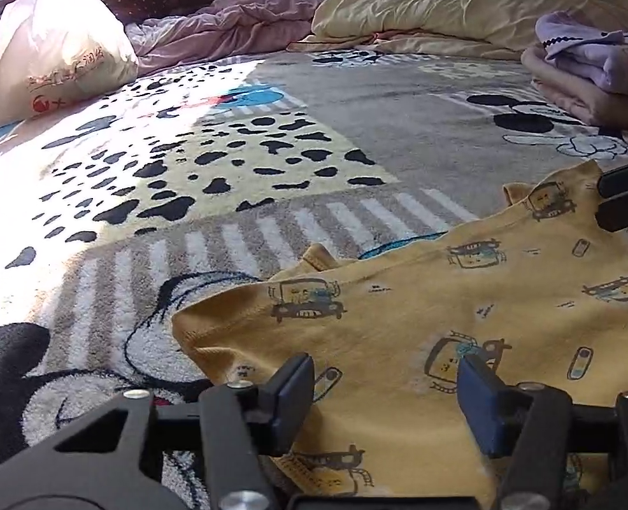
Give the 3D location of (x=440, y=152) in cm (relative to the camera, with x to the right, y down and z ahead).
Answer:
(11.0, -9.1, 40.1)

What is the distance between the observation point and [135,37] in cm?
115.5

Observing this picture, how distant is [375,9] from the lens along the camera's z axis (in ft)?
3.359

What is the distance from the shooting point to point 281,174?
37.8 cm

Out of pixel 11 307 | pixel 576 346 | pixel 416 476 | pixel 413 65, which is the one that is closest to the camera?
pixel 416 476

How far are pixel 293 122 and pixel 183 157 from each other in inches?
5.60

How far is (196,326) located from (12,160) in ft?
1.910

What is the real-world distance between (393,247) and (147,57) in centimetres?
108.9

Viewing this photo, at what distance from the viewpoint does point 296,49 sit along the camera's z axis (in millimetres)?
1157

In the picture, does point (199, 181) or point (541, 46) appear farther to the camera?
point (541, 46)

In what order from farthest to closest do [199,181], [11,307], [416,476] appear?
[199,181], [11,307], [416,476]

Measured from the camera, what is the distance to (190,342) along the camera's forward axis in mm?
186

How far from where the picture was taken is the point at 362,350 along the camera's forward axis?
18.1 cm

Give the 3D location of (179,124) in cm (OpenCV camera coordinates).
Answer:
(-17.3, -16.3, 57.0)

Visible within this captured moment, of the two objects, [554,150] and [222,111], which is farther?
[222,111]

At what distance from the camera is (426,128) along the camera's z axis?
1.519 ft

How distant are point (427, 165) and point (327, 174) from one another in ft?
0.271

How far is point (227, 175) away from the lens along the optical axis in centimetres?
38.3

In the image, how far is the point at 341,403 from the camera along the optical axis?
159mm

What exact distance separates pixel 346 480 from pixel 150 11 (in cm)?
171.7

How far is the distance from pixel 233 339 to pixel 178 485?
6.3 centimetres

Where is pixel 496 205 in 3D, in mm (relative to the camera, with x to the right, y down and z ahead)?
(124, -34, 308)

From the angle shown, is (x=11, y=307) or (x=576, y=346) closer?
(x=576, y=346)
